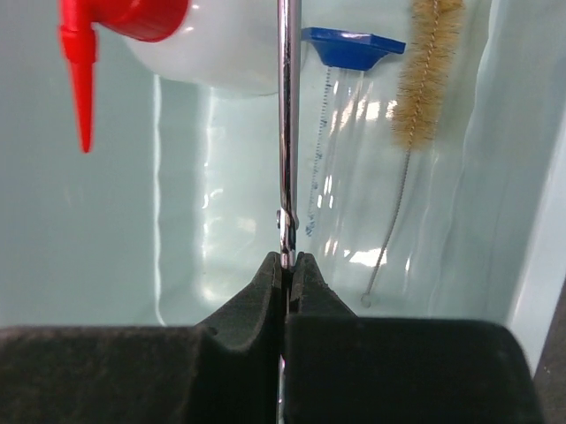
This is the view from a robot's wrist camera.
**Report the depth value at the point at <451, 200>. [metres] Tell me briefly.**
Along the camera's viewing axis, the point at <451, 200> is 0.225m out.

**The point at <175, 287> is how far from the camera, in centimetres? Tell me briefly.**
In this image, the depth of the point at <175, 287> is roughly 28.4cm.

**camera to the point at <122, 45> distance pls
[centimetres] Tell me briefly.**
The camera is separated from the point at <122, 45> by 20.5cm.

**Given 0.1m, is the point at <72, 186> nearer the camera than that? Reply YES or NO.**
NO.

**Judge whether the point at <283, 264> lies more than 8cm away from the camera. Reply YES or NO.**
YES.

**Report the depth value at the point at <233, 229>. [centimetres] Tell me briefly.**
The point at <233, 229> appears at a camera distance of 28.4cm.

